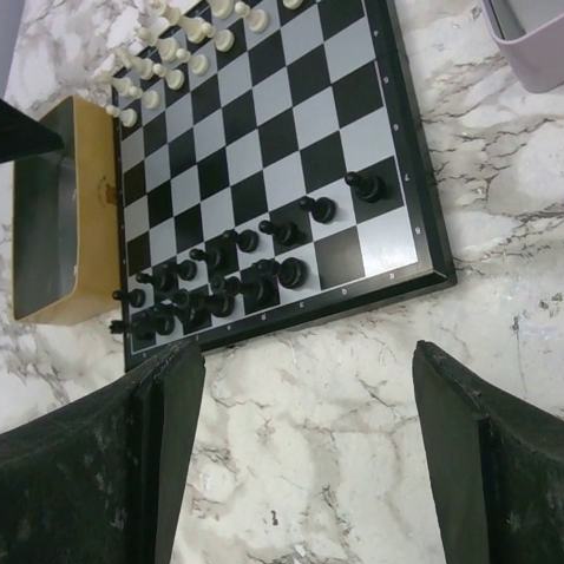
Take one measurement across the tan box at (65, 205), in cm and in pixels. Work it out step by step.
Physical size ≈ 20.6 cm
Edges: (65, 99), (65, 325)
Apparent size = 325 − 99 = 226 px
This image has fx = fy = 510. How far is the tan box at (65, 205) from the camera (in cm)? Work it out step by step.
Depth = focal length × physical size ÷ apparent size = 510 × 20.6 ÷ 226 = 46.5 cm
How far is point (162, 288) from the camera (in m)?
0.39
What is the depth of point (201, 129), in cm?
39.1
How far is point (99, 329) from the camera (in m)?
0.47
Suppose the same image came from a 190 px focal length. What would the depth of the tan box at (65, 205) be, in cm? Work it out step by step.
Depth = focal length × physical size ÷ apparent size = 190 × 20.6 ÷ 226 = 17.3 cm
